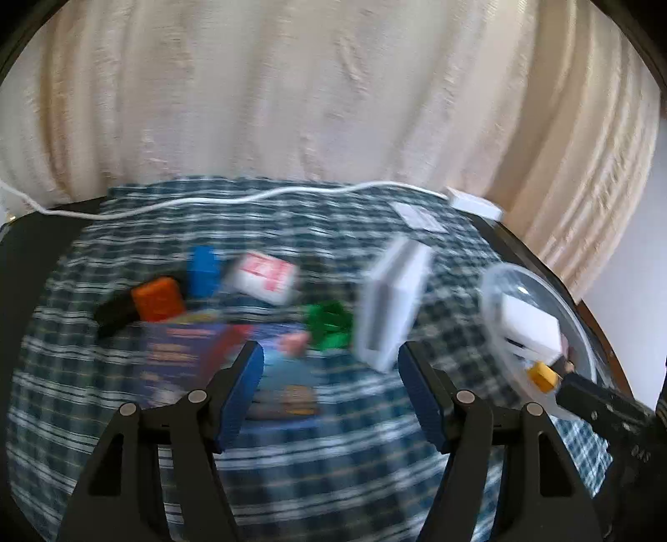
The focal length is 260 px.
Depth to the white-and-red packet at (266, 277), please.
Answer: approximately 7.6 inches
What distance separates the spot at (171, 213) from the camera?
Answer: approximately 11.1 inches
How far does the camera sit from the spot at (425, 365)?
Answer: approximately 3.6 inches
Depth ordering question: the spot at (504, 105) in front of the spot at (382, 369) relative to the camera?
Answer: no
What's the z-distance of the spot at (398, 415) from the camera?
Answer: approximately 6.4 inches
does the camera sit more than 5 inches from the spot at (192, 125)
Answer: yes
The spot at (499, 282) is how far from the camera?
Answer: approximately 10.8 inches
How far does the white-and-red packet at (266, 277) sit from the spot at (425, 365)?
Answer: approximately 5.4 inches
